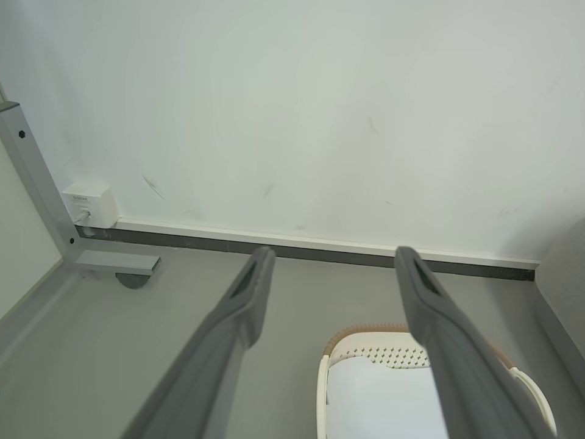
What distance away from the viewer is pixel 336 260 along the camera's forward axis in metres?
0.788

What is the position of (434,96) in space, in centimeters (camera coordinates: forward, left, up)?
(53.8, -26.7, 23.3)

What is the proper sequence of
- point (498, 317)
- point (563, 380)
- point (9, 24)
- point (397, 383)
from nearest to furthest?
point (397, 383) → point (563, 380) → point (9, 24) → point (498, 317)

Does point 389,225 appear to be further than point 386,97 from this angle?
Yes

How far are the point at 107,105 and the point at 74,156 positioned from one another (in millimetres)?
163

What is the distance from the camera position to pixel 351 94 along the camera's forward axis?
56.1cm

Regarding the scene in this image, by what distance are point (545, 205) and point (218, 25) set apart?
30.64 inches

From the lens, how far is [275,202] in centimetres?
71.5

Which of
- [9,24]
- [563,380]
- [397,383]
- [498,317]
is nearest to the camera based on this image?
[397,383]

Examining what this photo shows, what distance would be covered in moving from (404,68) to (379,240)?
0.393 metres

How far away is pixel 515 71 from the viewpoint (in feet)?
1.619

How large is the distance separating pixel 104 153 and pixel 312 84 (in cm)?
48.2

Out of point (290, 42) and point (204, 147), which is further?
point (204, 147)

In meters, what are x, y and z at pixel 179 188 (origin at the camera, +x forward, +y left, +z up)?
(0.725, 0.259, 0.072)

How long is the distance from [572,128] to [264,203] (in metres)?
0.670

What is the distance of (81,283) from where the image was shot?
71.2 cm

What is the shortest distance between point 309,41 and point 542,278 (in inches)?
26.56

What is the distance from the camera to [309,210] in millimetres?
715

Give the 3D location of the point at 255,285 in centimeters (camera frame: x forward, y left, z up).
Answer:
(9.0, 1.1, -2.0)

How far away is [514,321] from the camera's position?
0.640 meters

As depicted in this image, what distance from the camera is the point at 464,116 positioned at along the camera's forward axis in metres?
0.549

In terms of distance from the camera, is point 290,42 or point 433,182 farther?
point 433,182

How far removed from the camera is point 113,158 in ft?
2.305
